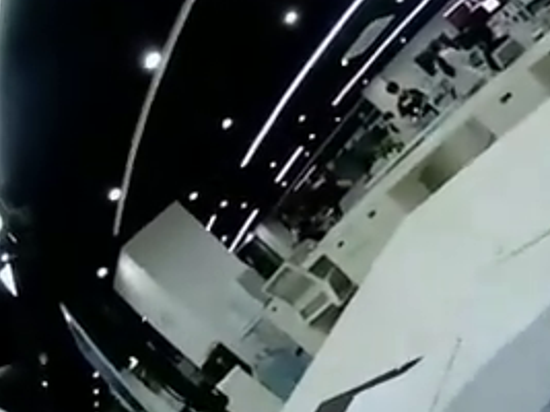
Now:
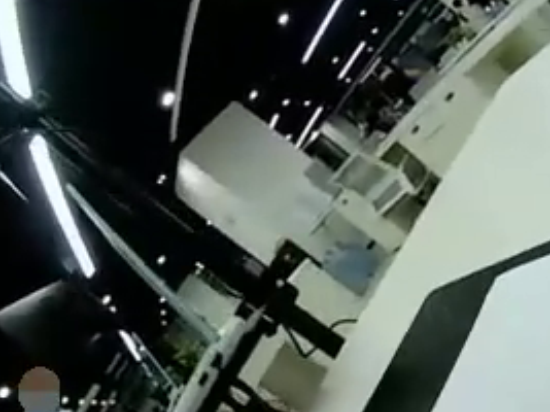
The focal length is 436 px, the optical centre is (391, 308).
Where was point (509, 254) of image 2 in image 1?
[366, 379]
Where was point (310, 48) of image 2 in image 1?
[250, 151]
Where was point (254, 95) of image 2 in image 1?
[194, 196]
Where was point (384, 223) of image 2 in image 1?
[310, 331]
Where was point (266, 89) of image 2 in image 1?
[206, 190]
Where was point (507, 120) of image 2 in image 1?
[395, 263]
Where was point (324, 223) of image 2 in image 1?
[255, 329]
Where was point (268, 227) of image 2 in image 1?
[202, 329]
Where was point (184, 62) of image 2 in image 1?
[132, 160]
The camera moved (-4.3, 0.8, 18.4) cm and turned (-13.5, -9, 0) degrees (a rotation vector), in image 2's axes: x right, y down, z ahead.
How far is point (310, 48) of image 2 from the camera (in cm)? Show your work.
Same point in image 1: (250, 151)
Lens distortion: too large to triangulate
Depth ≈ 458.4 cm
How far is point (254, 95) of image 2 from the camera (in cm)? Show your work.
Same point in image 1: (194, 196)
Lens distortion: too large to triangulate
Depth ≈ 474.4 cm
